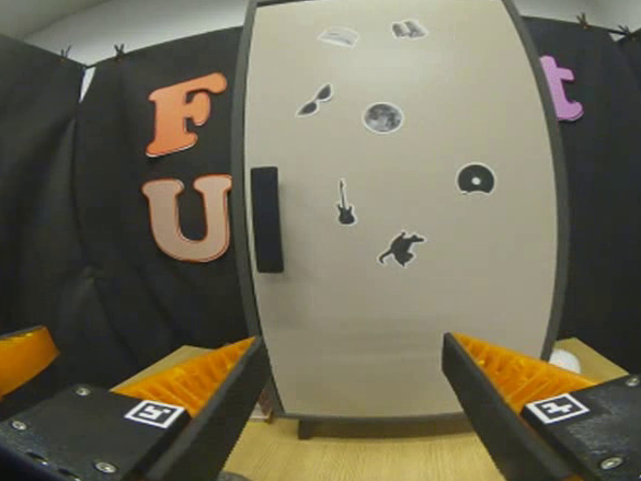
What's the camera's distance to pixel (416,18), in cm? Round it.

27 centimeters, roughly.

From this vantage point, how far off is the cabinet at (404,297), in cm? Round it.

The camera is 31 centimeters from the cabinet at (404,297).

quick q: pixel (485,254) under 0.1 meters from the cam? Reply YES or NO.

NO

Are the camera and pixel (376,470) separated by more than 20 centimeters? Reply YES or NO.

YES

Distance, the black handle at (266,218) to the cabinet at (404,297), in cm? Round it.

Just about 16 centimeters.

